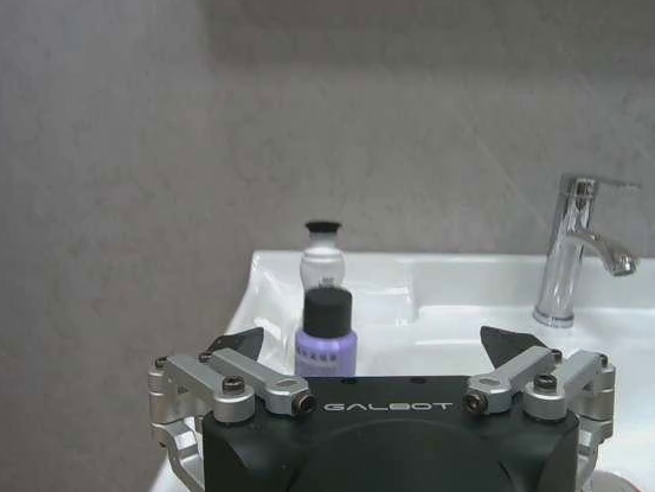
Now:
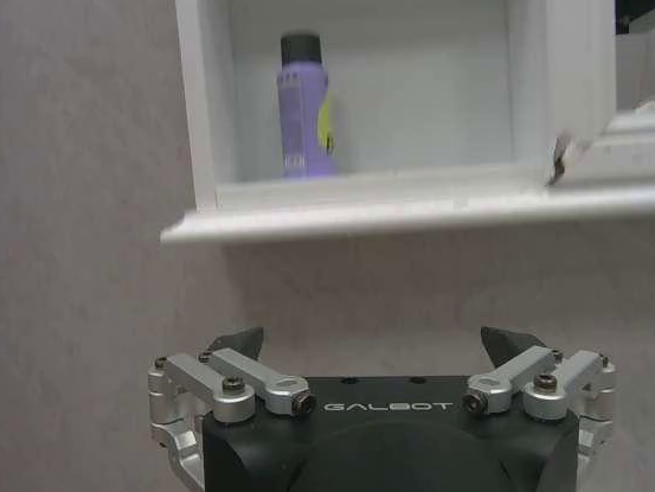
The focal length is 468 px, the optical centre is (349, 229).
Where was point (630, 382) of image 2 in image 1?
[501, 131]
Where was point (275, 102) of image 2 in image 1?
out of view
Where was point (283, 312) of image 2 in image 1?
[240, 40]
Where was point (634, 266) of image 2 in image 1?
[514, 37]
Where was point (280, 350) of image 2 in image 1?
[234, 73]
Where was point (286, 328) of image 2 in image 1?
[240, 55]
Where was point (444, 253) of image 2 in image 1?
[373, 5]
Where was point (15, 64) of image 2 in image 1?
out of view
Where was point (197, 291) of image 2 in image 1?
[168, 13]
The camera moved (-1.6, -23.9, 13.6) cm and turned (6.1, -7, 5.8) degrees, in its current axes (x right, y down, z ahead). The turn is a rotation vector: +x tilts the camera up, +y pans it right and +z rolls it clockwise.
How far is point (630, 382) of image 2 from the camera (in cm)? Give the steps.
In image 1: (501, 131)
Lens distortion: small
Corrected for the turn = (501, 131) rotated by (-6.1, 7, -5.8) degrees = (555, 161)
Disparity in y = 161 - 382 = -221 px
Pixels from centre = 161 - 229 = -68 px
Depth = (focal length * move down - pixels from centre * move ahead) / disparity = (468 * (-23.9) - (-68) * 13.6) / (-221) = (-11185.2 - (-924.8)) / (-221) = -10260.4 / (-221) = 46.4 cm
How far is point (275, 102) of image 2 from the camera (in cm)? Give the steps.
In image 1: out of view, so can't triangulate
Estimated depth ~ 45.2 cm
